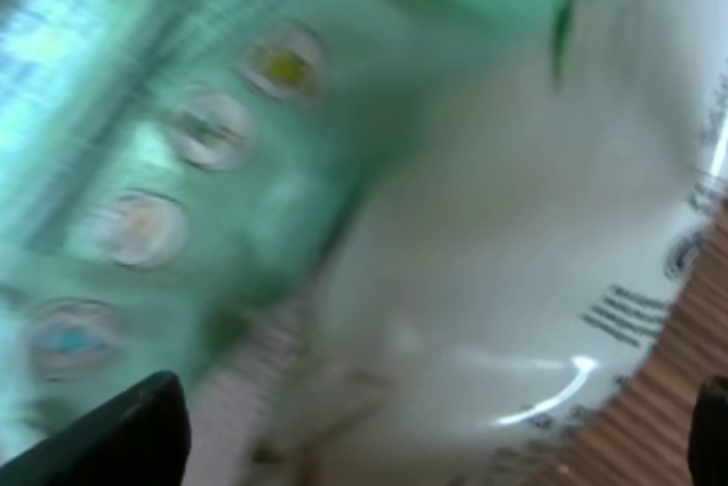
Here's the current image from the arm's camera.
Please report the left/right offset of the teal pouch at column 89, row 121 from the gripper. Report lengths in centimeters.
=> left by 5.5 centimeters
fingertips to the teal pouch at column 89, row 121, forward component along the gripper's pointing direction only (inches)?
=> 0.9 inches
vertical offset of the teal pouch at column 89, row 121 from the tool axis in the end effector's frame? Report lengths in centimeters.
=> up by 3.7 centimeters
